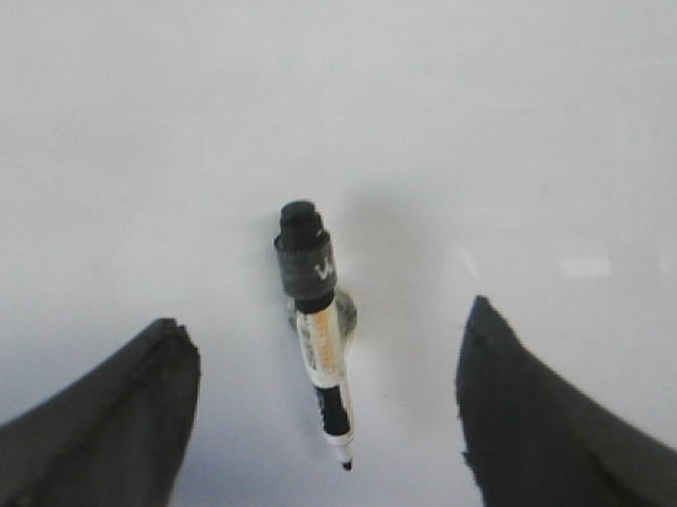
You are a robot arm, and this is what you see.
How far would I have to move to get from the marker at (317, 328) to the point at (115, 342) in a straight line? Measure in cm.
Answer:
10.3 centimeters
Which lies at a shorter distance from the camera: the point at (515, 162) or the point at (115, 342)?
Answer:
The point at (515, 162)
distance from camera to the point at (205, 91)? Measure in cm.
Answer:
20.7 centimeters
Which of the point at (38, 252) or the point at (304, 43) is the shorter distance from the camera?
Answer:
The point at (304, 43)
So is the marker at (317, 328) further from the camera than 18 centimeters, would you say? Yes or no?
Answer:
Yes
